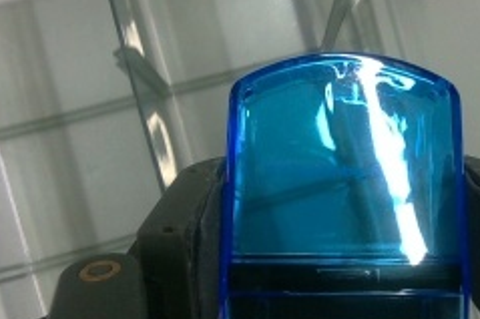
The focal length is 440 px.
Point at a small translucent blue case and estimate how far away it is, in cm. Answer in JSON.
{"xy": [344, 217], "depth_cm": 8.9}
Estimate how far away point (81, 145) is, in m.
0.158
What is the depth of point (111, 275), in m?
0.068
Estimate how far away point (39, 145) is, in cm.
15.7
